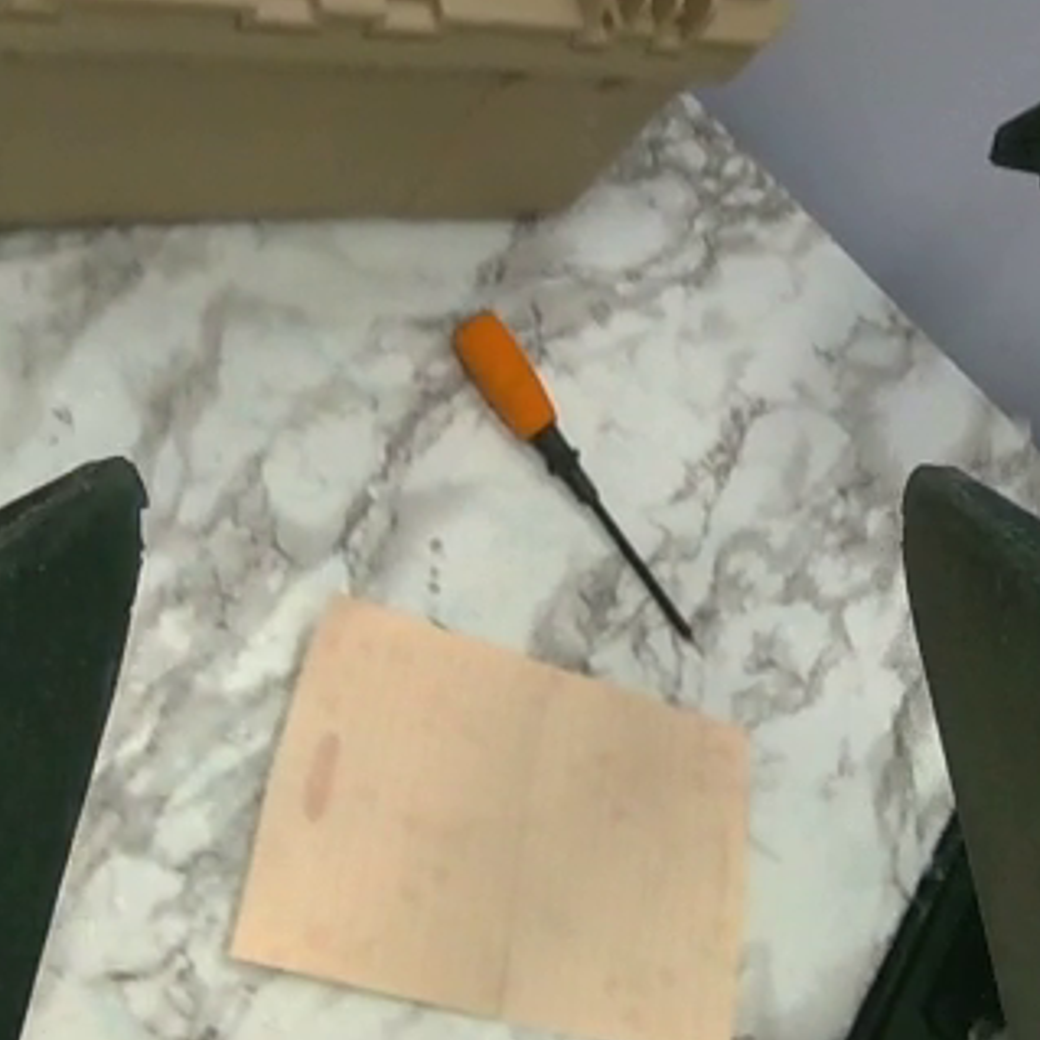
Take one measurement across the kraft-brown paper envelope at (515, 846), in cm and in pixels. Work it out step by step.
True size: about 14.1 cm
Endpoints: (477, 1012), (556, 669)
Size in the image = sqrt((556 - 477)^2 + (1012 - 669)^2) = 352 px
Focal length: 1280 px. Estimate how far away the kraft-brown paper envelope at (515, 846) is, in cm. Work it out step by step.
Distance from the camera = focal length * true size / size in the image = 1280 * 14.1 / 352 = 51.3 cm
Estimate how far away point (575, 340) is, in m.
0.678
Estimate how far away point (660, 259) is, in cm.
74.2
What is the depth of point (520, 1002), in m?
0.490
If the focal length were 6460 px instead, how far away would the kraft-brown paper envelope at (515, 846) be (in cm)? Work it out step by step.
Distance from the camera = focal length * true size / size in the image = 6460 * 14.1 / 352 = 258.8 cm
